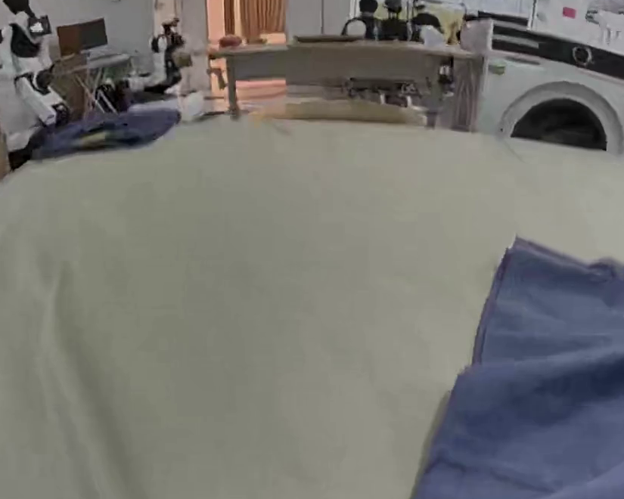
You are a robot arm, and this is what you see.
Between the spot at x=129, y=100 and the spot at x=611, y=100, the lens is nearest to the spot at x=611, y=100.
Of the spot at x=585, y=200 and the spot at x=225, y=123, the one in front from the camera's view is the spot at x=585, y=200.
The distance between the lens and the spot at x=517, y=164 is 0.697 metres.
